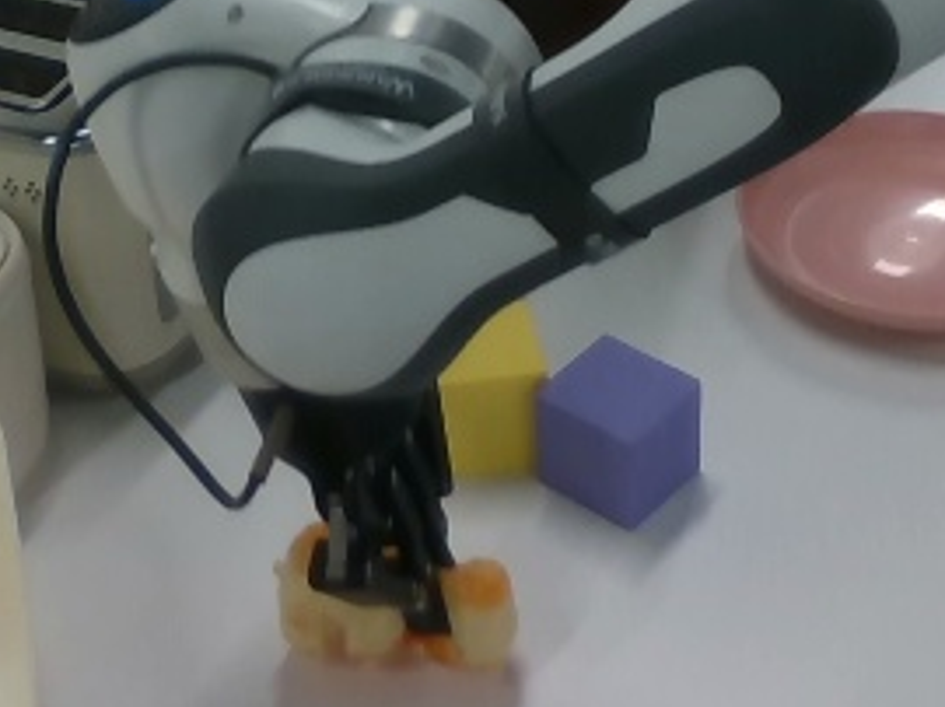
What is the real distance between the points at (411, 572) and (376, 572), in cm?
4.6
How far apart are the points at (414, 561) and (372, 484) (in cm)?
5.0
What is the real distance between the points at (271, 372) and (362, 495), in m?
0.19
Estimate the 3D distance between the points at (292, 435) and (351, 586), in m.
0.07
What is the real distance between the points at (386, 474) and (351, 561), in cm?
4.1
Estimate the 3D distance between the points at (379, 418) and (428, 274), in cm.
20.9
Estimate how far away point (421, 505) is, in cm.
96.3
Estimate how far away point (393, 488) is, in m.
0.92
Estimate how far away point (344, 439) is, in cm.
88.6
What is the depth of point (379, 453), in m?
0.89
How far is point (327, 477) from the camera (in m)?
0.90
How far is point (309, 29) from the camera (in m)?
0.79
